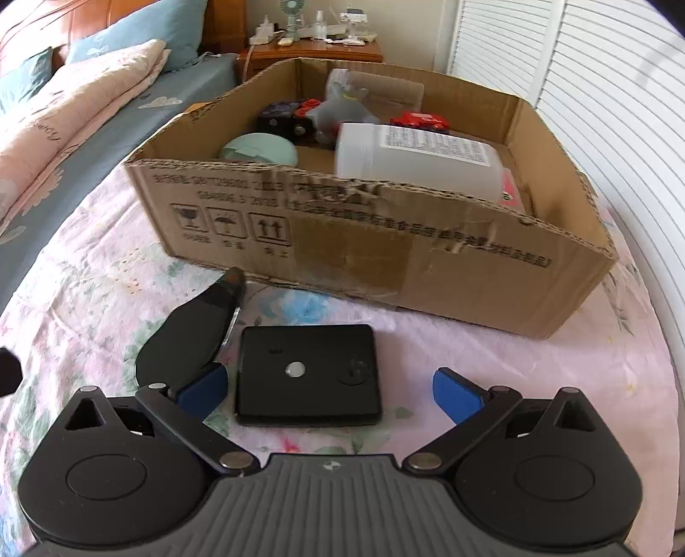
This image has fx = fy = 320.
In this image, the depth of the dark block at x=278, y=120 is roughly 0.23 meters.
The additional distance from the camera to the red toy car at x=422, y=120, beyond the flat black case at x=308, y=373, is 0.09 meters.
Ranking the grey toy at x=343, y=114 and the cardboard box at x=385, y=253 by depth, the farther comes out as the grey toy.
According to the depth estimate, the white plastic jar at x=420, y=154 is 0.14 meters from the camera.
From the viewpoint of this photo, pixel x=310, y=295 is 0.18 meters away.
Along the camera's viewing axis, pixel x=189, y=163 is 0.13 meters out.
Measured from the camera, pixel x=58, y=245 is 0.21 meters away.
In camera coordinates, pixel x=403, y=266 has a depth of 0.14 meters.
